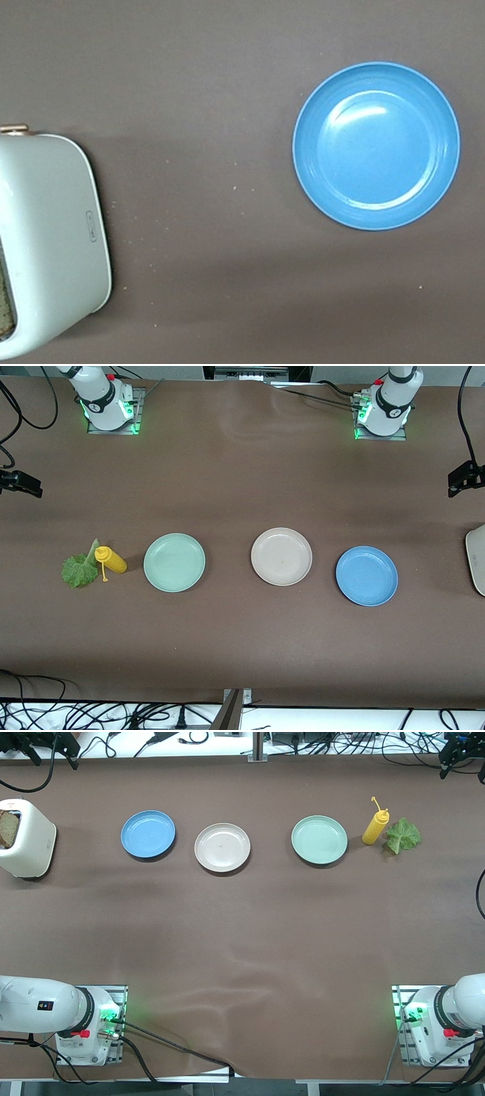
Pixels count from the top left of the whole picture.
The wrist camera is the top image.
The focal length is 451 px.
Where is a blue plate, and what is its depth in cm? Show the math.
Position in the image: (377, 145)
Edges: (292, 145), (460, 145)
Size in the image = 460 - 292 = 168 px
True size: about 20.0 cm
Distance from the camera = focal length * true size / size in the image = 451 * 20.0 / 168 = 53.7 cm
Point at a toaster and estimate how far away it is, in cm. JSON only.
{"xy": [45, 233], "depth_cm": 44.6}
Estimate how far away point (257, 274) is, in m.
0.585
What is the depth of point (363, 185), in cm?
55.8
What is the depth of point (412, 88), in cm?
53.4
